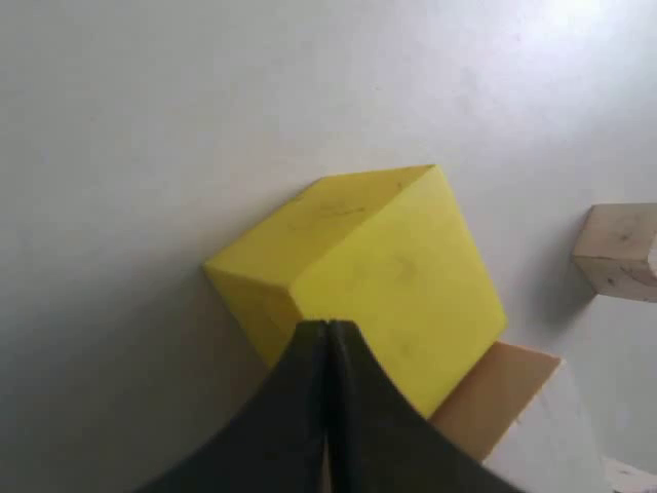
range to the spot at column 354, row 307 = 12.9 centimetres.
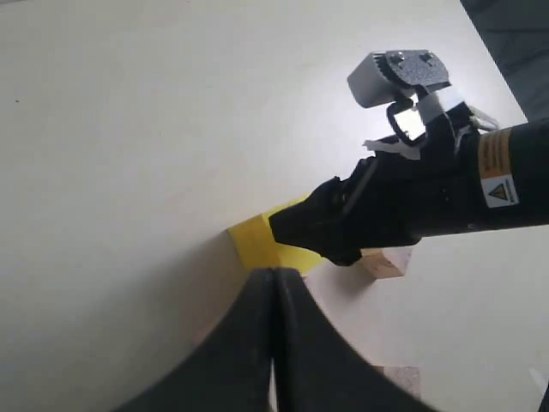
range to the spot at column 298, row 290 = 10.1 centimetres.
